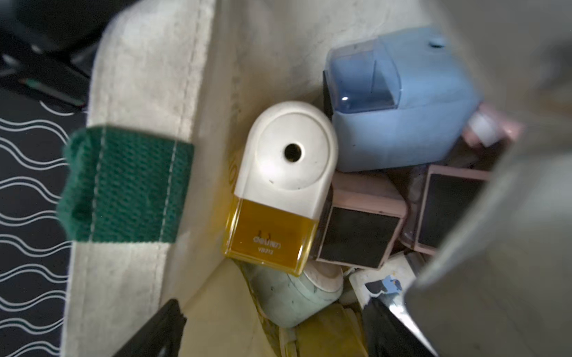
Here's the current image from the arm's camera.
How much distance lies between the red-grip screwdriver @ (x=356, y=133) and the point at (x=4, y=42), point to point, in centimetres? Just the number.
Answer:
Red-grip screwdriver not found.
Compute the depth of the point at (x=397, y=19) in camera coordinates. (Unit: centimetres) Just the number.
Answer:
12.7
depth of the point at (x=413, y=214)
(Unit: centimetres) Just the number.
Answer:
15.0
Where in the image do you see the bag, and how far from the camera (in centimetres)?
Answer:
(x=147, y=86), 7.8 cm
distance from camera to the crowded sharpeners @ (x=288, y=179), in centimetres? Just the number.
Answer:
11.0
